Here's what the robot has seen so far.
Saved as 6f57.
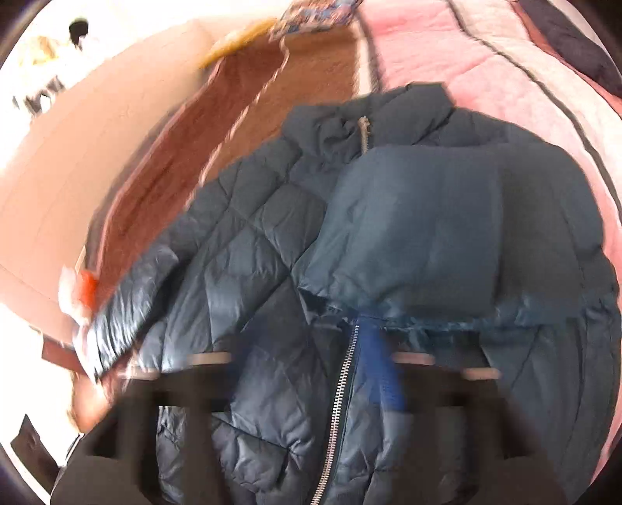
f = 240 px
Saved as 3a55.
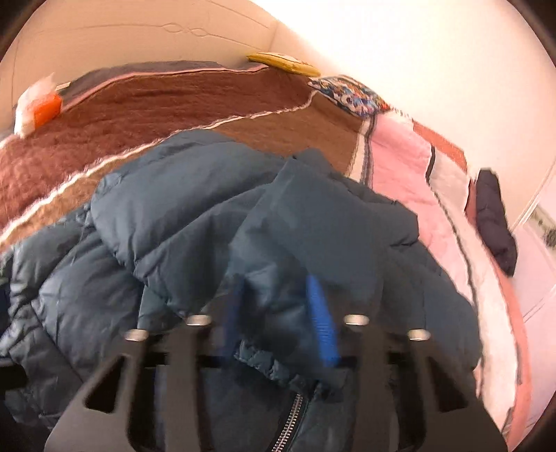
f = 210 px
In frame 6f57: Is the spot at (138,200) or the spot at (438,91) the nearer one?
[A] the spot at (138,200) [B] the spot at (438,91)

B

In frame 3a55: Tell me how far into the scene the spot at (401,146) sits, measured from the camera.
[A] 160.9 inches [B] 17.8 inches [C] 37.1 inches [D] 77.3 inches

C

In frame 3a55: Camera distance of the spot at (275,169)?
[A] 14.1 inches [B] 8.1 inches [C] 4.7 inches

B

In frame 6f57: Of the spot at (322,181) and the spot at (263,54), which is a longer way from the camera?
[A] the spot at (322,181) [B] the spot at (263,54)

B

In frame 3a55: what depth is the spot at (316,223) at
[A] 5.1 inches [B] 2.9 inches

A

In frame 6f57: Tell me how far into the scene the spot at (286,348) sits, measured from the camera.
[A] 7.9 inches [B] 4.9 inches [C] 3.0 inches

A

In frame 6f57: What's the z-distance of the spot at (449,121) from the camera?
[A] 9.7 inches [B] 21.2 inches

A

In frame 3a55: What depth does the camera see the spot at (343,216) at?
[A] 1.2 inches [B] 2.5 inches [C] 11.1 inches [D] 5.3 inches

D

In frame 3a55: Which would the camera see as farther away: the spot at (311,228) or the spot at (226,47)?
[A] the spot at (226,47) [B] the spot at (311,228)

A

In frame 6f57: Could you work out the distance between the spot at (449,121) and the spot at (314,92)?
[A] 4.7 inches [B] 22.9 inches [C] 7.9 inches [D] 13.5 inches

D

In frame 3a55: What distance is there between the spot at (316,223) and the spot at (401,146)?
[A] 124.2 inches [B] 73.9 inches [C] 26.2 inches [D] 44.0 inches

D

